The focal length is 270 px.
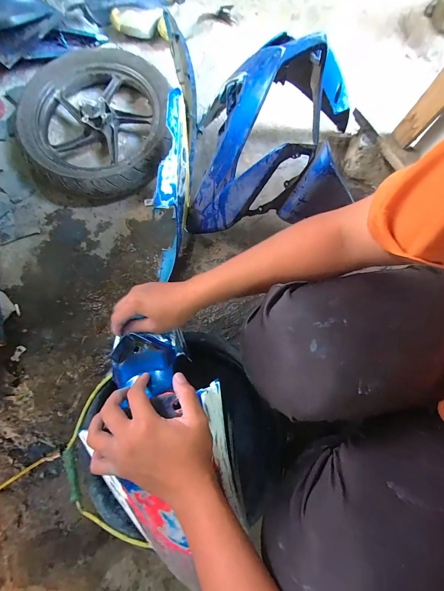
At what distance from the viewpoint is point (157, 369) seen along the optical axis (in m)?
0.372

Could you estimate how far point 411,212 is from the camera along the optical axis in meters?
0.237

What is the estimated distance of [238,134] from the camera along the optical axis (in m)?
0.537

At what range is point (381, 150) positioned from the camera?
73.4 centimetres

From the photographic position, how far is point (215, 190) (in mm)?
630

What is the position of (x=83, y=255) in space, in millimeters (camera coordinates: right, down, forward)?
(-409, -119, 784)

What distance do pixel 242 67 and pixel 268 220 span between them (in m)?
0.344

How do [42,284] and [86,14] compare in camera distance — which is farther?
[86,14]

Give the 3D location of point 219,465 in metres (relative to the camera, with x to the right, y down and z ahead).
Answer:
(-0.003, 0.217, 0.339)

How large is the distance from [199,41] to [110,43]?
1.072 ft

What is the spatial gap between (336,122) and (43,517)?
1.308 meters

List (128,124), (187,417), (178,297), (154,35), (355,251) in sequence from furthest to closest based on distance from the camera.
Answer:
(154,35), (128,124), (178,297), (355,251), (187,417)

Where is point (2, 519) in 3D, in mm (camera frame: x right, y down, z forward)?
(-516, 527, 625)

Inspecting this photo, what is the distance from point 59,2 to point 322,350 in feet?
4.454

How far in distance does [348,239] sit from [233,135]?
1.188 ft

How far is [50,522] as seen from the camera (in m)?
0.627

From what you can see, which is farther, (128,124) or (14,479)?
(128,124)

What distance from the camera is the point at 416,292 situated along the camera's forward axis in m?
0.292

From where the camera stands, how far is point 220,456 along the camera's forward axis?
0.341 metres

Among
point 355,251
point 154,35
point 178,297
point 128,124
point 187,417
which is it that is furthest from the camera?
point 154,35

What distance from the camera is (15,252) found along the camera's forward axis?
78.9 cm

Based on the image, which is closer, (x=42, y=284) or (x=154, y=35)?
(x=42, y=284)

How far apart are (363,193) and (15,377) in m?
1.112
